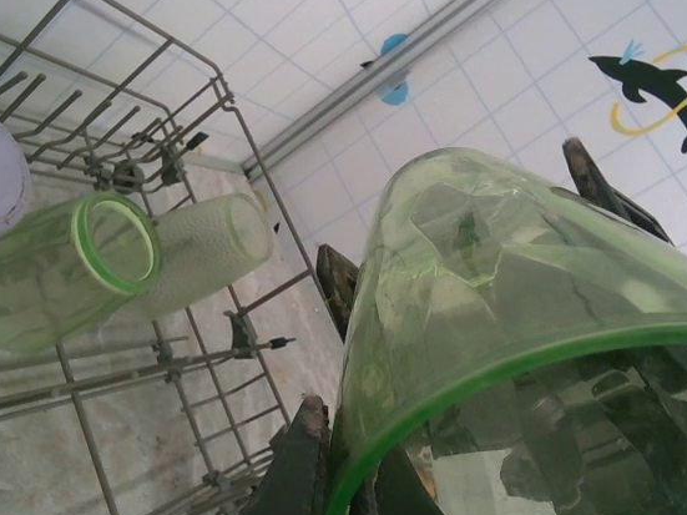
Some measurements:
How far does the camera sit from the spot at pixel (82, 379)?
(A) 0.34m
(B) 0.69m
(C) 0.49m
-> A
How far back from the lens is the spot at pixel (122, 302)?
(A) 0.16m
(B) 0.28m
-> B
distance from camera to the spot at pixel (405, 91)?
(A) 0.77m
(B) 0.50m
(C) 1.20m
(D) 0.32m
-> A
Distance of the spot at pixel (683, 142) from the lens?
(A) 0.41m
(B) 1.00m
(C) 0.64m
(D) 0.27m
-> C
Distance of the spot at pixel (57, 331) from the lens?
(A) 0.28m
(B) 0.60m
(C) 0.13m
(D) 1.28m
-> A
